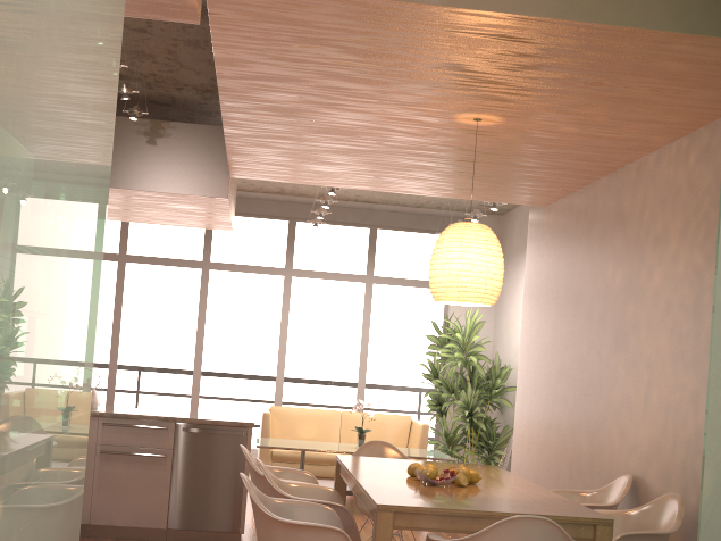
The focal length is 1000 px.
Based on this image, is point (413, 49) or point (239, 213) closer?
point (413, 49)

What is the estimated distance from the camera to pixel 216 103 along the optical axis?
27.0ft

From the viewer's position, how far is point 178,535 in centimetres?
712

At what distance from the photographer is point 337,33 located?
14.3 ft

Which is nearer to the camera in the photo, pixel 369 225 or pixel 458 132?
pixel 458 132

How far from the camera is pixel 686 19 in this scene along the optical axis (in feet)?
13.3

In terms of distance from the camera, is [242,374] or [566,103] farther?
[242,374]

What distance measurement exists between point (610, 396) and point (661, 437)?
857 millimetres

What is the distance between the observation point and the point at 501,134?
5.95 meters

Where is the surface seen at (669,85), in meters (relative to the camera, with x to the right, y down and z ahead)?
(1.44, -0.86, 4.74)

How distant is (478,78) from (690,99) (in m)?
1.04

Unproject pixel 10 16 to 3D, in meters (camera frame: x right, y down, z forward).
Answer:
(-0.39, -0.28, 1.13)

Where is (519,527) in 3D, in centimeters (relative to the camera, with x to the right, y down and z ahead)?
(62, 100, 385)

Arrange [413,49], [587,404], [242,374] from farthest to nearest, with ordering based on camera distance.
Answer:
[242,374]
[587,404]
[413,49]

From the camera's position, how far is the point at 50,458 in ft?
5.02

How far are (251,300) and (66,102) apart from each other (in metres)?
11.0

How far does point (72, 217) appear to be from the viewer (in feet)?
5.15

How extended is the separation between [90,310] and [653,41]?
121 inches

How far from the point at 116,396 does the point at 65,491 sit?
10798 mm

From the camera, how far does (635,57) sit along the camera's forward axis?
14.4 feet

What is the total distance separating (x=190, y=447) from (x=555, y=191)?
10.9ft

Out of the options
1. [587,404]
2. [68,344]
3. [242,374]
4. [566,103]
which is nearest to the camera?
[68,344]

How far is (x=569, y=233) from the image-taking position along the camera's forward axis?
7.58 metres
